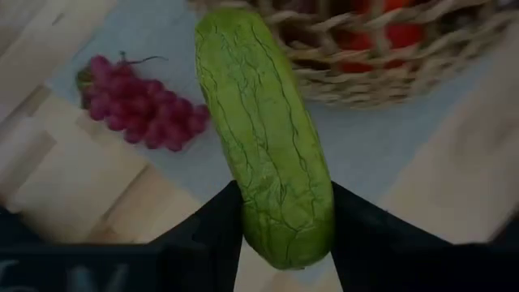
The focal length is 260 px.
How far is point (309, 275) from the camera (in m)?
0.28
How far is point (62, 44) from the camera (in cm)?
28.4
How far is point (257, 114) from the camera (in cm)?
9.1
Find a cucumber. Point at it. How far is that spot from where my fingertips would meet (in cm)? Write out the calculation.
Where the fingertips would meet: at (285, 194), depth ≈ 11.0 cm
Cucumber: at (265, 129), depth ≈ 9.0 cm
Forward = object depth − fingertip depth = 9.0 − 11.0 = -2.0 cm
Right of the fingertips ≈ -0.9 cm
Down from the fingertips ≈ -2.6 cm
Distance = √(forward² + right² + down²) = √((-2.0)² + (-0.9)² + (-2.6)²) = 3.4 cm
